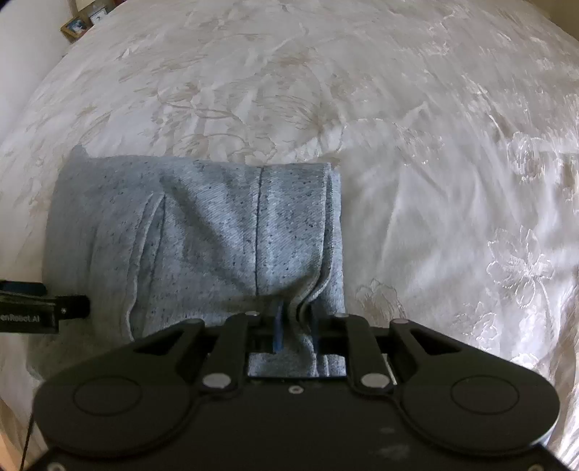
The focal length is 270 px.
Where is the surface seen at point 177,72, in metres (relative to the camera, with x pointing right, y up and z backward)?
(-0.158, 0.223, -0.280)

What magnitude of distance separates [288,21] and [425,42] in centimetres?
19.9

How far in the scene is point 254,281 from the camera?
0.126m

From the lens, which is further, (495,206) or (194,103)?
(194,103)

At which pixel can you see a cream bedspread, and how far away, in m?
(415,163), 0.191 m

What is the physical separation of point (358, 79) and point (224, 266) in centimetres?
22.5

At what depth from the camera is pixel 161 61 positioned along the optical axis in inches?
11.97

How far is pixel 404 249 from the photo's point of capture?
16.6 centimetres

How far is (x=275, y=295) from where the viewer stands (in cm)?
12.5

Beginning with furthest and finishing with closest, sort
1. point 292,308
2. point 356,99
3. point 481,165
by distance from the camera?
point 356,99 > point 481,165 > point 292,308

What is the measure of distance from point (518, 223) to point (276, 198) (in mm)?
192

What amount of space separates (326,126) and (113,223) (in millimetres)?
178

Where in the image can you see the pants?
[203, 232]

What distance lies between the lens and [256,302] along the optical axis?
0.412 feet

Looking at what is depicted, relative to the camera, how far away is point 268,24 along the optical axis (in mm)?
303

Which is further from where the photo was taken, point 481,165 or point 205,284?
point 481,165

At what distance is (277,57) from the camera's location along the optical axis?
261 mm

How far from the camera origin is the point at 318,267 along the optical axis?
12.3 centimetres

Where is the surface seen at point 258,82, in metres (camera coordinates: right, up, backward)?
(-0.041, 0.167, -0.246)
